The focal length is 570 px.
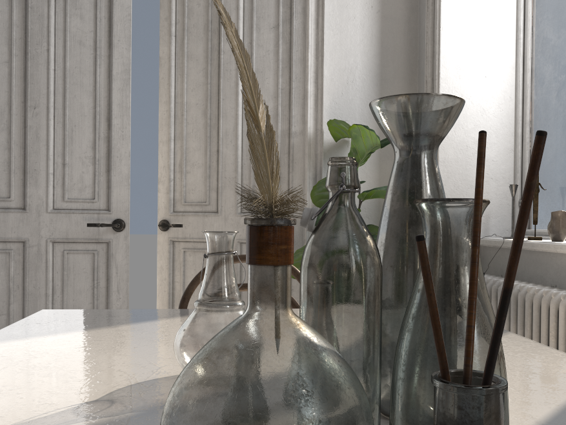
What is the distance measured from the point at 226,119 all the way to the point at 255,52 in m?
0.47

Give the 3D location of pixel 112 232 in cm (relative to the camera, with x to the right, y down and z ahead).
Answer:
(-104, 12, 348)

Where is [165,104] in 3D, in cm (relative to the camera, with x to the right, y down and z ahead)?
(-79, -73, 390)

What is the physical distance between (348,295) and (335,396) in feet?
0.63

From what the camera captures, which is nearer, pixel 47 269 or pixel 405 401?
pixel 405 401

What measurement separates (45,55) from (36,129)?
448mm

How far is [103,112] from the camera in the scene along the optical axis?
3.51 metres

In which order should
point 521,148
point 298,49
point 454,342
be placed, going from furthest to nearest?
point 298,49
point 521,148
point 454,342

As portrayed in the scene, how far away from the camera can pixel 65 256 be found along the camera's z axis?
3.46 meters

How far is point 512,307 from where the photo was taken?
2.58 m

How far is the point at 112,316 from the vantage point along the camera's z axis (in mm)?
1387

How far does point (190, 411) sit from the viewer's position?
1.20ft

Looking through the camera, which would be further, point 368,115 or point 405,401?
point 368,115

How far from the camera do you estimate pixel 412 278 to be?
657mm

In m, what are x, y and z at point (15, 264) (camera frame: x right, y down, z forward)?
(-1.61, 0.31, 3.44)

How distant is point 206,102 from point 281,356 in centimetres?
359

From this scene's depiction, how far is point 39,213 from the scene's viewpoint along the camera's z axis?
3.44m

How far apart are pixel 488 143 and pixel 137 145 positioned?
42401mm

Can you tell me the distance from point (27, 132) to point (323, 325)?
10.9ft

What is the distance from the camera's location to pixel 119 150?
11.5ft

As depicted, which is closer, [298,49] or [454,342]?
[454,342]

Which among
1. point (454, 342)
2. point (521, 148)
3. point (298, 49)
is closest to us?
point (454, 342)

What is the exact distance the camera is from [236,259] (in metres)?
1.67
